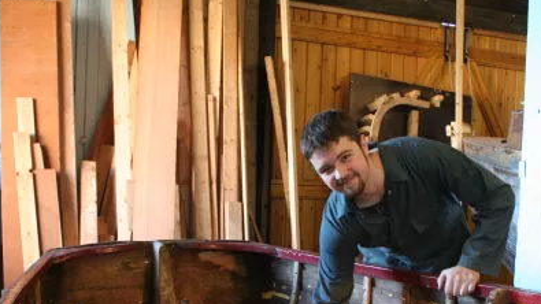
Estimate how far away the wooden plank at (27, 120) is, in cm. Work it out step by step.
Opposite edges: (30, 97), (32, 137)
Actual size ≈ 29.4 cm
Size in the image = √((32 − 30)² + (137 − 97)²) = 40 px
Focal length ≈ 620 px
Depth = focal length × actual size / size in the image = 620 × 29.4 / 40 = 455.7 cm
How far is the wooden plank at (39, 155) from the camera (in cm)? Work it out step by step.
Opposite edges: (37, 142), (40, 169)
Actual size ≈ 20.1 cm
Size in the image = √((40 − 37)² + (169 − 142)²) = 27 px
Depth = focal length × actual size / size in the image = 620 × 20.1 / 27 = 461.6 cm
